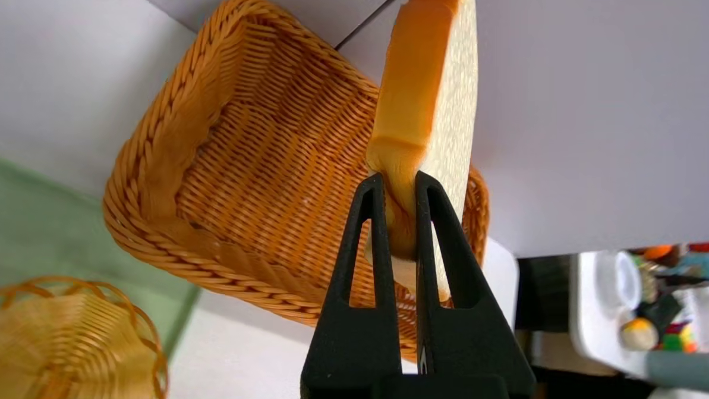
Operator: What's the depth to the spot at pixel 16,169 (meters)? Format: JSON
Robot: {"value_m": 0.243}
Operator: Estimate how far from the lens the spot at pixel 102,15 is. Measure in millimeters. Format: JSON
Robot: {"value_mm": 295}
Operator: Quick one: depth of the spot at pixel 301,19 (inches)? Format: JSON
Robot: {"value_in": 11.7}
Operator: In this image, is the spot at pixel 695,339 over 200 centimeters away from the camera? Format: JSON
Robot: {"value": false}
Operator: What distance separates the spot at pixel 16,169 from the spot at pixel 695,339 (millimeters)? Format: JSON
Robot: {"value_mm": 1213}
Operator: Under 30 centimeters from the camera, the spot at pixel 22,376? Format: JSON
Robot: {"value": true}
